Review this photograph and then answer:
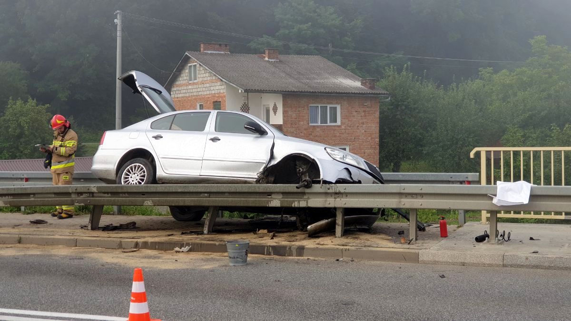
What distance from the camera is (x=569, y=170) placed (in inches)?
851

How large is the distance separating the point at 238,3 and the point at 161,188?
70243 millimetres

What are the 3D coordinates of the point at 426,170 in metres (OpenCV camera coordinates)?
(10.93, 0.78, 52.00)

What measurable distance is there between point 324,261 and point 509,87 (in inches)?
2244

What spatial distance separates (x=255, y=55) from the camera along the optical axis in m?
50.4

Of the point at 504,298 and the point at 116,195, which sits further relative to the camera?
the point at 116,195

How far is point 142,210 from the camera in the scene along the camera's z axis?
13859mm

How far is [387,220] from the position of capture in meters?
11.2

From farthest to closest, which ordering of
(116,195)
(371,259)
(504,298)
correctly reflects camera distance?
(116,195)
(371,259)
(504,298)

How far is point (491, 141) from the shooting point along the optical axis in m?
50.7

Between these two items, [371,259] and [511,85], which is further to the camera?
[511,85]

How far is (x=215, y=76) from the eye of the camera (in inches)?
1791

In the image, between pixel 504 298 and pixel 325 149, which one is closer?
pixel 504 298

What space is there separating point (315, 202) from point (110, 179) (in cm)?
341

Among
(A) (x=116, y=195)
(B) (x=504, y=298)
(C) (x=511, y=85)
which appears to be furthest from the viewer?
(C) (x=511, y=85)

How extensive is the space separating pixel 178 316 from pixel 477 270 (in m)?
3.51

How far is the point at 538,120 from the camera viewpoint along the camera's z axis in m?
49.3

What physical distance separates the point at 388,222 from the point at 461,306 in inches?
227

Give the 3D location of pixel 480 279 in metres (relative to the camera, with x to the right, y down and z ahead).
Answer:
(2.01, 1.23, 6.91)

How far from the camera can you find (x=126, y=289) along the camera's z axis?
6.66m

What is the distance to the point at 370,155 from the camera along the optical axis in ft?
153

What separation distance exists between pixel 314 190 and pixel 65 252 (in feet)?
11.3

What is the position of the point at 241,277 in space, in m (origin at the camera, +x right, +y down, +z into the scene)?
(-0.48, 1.26, 7.16)
